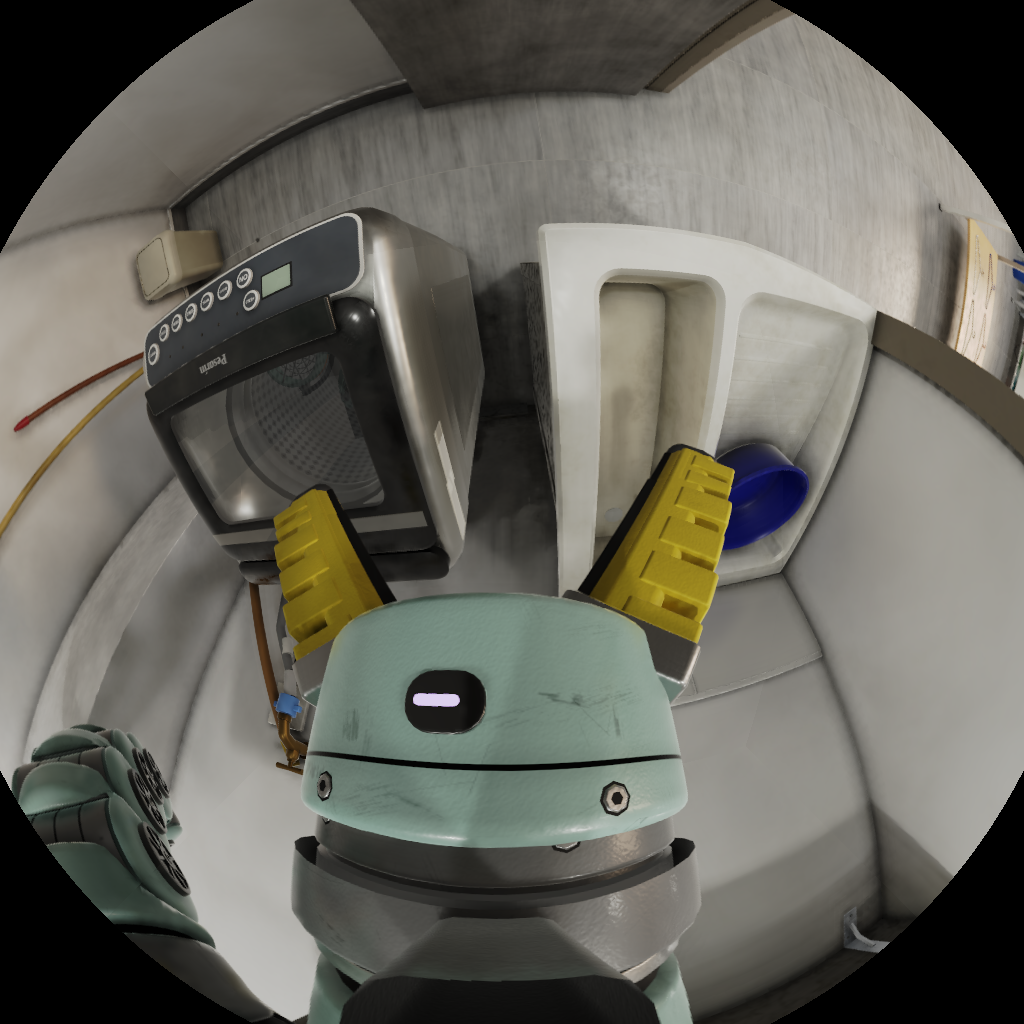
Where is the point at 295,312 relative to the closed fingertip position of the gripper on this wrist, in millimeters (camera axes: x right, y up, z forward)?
(-198, 182, 124)

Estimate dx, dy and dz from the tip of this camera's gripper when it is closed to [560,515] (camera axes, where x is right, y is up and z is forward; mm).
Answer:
(66, -10, 309)

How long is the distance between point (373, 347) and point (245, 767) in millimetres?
692

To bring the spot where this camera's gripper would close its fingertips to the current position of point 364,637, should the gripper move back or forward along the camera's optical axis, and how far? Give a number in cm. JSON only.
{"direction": "back", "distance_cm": 7.3}

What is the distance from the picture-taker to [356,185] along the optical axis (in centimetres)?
65.5

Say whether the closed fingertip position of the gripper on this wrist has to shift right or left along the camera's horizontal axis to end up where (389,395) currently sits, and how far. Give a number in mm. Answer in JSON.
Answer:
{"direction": "left", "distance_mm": 116}

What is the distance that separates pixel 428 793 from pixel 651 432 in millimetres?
525

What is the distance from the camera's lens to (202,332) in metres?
0.259

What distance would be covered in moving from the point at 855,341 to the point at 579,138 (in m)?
0.989

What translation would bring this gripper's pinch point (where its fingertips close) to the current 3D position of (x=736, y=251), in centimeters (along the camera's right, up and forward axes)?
(21.7, 24.0, 9.2)

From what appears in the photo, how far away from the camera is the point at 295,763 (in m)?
0.364

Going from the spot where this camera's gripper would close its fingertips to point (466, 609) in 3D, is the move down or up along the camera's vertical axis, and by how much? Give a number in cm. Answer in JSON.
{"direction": "down", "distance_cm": 1.8}

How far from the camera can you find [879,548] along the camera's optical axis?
288 mm

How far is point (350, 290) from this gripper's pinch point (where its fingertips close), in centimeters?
29.3

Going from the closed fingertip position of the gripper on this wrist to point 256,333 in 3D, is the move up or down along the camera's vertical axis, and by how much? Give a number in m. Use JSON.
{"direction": "up", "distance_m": 0.174}

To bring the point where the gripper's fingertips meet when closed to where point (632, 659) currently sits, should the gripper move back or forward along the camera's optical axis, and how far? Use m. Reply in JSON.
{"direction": "back", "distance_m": 0.073}

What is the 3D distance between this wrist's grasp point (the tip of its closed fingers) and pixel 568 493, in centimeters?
29.3

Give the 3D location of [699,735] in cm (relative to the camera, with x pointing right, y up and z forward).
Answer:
(26.8, -32.0, 37.1)

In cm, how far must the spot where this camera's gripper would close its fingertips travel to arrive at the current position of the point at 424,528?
32.2

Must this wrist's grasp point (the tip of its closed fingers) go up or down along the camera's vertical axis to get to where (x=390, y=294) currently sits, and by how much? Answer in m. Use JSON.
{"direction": "up", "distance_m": 0.209}
